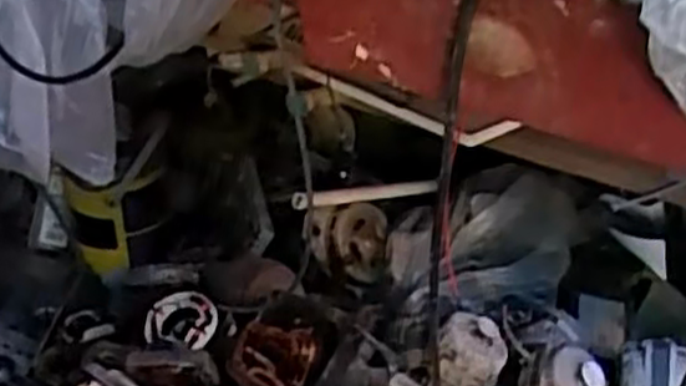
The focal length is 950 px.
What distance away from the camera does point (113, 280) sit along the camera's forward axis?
1.312 m

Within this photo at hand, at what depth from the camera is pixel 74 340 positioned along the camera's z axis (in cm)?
116.2

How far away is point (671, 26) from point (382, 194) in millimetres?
890

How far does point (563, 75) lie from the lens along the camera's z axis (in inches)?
21.55

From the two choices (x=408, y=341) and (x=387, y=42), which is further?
(x=408, y=341)

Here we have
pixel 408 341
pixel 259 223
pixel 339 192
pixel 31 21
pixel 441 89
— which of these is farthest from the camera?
pixel 259 223

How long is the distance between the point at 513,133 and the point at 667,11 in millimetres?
547

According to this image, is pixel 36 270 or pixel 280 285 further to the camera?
pixel 36 270

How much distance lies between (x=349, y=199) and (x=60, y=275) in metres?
0.436

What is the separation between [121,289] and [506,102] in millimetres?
806

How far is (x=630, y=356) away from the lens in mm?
961

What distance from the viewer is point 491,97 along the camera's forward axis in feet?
1.983

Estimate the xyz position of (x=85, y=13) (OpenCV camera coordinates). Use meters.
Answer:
(-0.190, -0.133, 0.712)

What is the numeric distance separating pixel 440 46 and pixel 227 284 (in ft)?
2.471

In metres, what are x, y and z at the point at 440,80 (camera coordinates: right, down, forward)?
(0.064, -0.074, 0.627)

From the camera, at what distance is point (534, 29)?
21.45 inches

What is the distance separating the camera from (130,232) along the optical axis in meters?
1.306

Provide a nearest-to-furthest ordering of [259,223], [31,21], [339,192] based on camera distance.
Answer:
1. [31,21]
2. [339,192]
3. [259,223]

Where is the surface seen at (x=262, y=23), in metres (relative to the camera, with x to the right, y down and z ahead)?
(-0.092, -0.194, 1.095)

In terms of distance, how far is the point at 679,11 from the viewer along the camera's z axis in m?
0.435

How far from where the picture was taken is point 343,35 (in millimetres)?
671

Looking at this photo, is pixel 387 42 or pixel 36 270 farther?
pixel 36 270

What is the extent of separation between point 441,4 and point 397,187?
0.773m
